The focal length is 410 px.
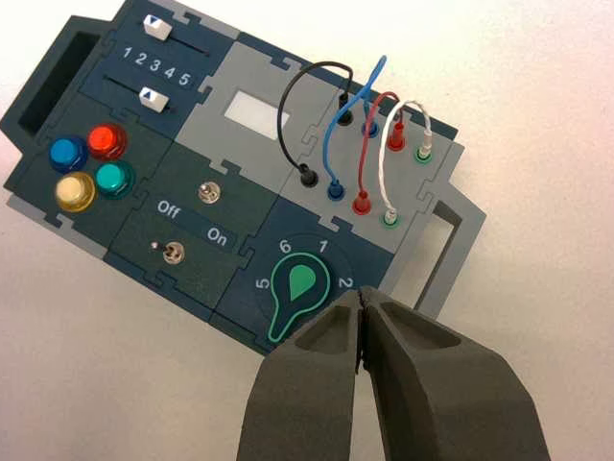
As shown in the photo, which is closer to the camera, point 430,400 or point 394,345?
point 430,400

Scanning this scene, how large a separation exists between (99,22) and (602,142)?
470 millimetres

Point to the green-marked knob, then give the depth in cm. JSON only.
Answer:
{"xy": [300, 282], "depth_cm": 27.9}

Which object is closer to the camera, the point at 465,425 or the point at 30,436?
the point at 465,425

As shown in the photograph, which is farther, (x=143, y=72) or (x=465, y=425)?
(x=143, y=72)

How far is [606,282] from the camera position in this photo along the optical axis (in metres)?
0.347

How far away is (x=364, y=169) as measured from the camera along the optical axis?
12.13 inches

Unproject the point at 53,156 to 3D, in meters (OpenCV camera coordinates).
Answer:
(-0.201, -0.059, 0.336)

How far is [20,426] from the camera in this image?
0.402 metres

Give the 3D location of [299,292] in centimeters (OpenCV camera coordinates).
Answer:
(-0.4, 4.2, 27.8)

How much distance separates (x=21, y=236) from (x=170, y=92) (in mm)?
237

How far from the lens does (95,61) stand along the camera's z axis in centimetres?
35.6

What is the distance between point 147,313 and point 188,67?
0.230 m

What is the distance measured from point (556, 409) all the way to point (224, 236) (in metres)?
0.319

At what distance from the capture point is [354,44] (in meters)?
0.415

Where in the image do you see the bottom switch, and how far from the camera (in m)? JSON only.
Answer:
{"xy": [173, 252], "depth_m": 0.316}

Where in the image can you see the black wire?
(281, 116)

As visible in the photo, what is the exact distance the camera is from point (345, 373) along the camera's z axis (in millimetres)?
78

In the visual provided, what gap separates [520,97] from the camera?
1.262 ft

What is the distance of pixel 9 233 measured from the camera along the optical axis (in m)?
0.439
